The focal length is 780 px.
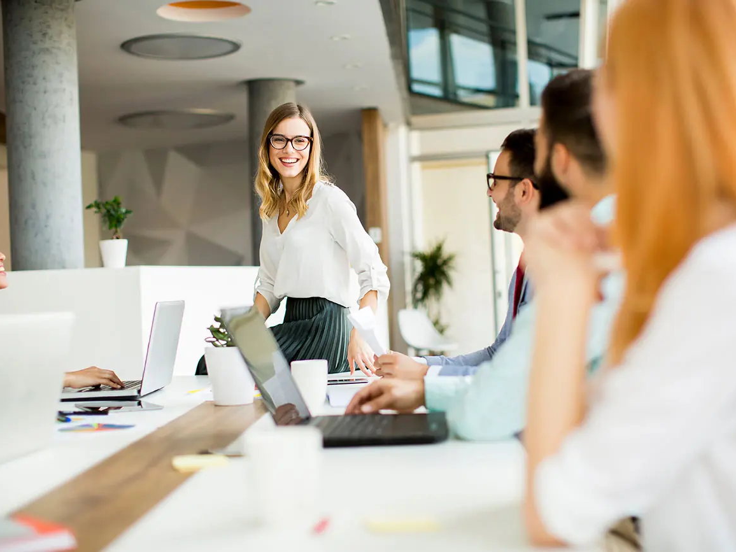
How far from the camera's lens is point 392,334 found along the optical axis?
9879 millimetres

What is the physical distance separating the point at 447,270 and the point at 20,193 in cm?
565

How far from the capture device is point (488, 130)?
9616 millimetres

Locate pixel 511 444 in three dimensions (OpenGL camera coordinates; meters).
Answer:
(0.25, -0.29, -1.33)

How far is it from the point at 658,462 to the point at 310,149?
254cm

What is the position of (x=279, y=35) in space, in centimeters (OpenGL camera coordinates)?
(-69, 189, -614)

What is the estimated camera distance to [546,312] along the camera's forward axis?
0.92 meters

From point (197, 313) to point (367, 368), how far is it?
2.82 metres

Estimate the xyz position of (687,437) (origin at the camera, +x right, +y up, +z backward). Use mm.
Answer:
(330, -167, -799)

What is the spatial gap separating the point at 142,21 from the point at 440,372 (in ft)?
15.5

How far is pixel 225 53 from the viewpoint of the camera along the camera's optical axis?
6565 millimetres

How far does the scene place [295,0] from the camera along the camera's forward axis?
5.36 metres

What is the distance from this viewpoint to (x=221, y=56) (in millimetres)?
6655

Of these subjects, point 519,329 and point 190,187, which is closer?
point 519,329

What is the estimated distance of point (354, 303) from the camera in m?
3.15

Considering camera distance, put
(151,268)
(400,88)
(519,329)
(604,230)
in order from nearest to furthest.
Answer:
(604,230) < (519,329) < (151,268) < (400,88)

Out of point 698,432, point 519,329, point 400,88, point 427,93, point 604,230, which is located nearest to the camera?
point 698,432

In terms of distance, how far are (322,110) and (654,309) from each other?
840 cm

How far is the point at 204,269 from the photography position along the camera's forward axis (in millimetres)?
5074

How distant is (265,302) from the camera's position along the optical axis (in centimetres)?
307

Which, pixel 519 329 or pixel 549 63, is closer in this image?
pixel 519 329

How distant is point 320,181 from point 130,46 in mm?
3851

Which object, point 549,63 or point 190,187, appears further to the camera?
point 190,187
